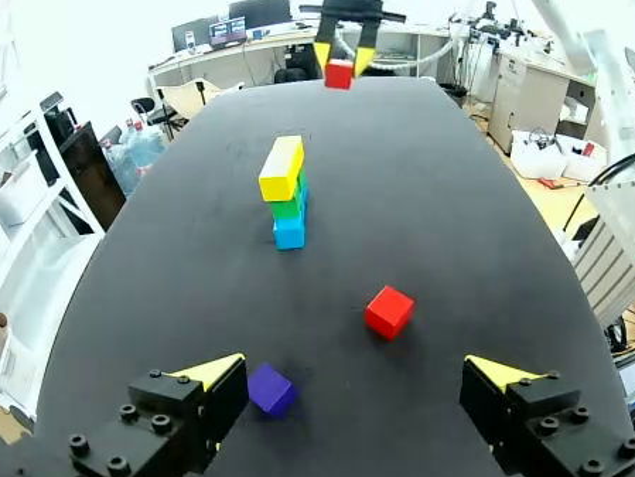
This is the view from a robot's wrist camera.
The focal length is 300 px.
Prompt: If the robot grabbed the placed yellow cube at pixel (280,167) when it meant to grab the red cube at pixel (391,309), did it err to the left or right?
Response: Left.

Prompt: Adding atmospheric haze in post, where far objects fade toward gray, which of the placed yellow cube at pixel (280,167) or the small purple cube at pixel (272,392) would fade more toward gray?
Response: The placed yellow cube.

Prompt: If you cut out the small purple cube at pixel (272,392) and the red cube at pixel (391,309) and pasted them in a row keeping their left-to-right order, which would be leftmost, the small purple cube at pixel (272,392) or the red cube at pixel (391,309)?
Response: The small purple cube.

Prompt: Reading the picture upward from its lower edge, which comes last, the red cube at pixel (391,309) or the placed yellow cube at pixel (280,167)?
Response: The placed yellow cube.

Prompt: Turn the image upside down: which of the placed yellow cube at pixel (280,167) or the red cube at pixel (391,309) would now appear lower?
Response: The placed yellow cube.

